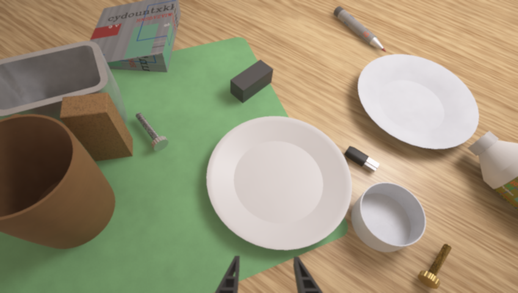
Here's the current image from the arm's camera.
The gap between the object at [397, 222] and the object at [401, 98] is 68 mm.
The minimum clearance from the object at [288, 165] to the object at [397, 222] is 7 mm.
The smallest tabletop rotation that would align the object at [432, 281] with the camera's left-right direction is 47°.
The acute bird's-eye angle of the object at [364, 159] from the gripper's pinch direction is 36°.
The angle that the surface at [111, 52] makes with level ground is 16°.
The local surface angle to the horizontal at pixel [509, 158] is 49°.
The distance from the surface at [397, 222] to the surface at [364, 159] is 79 mm.
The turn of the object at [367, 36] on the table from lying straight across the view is 56°.
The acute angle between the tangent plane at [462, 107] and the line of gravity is 62°.
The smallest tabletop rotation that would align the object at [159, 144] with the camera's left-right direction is 51°.
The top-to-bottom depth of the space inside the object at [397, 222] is 28 mm.
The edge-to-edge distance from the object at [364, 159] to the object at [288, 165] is 11 mm.
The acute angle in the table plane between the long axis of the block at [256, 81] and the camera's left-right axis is 45°.
